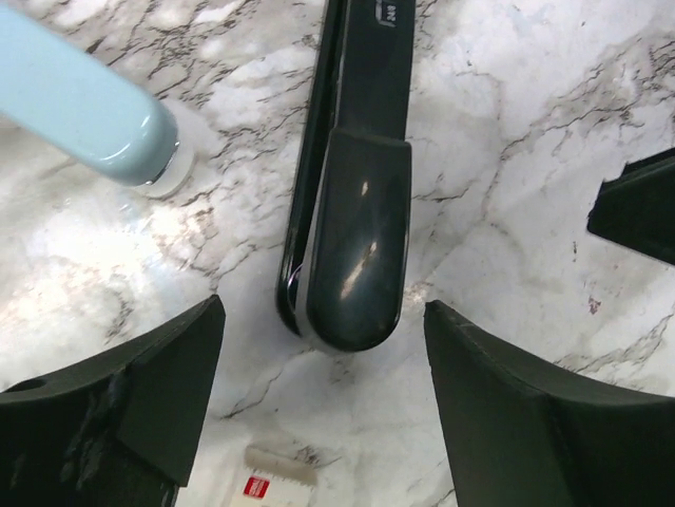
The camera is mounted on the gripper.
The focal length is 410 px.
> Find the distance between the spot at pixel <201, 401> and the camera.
126 millimeters
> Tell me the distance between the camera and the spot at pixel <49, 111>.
113 millimeters
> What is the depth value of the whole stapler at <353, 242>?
112 millimeters
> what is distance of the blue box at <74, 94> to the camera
113 millimeters
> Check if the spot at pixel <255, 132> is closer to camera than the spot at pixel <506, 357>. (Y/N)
N
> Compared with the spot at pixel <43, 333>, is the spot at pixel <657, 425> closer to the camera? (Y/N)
Y
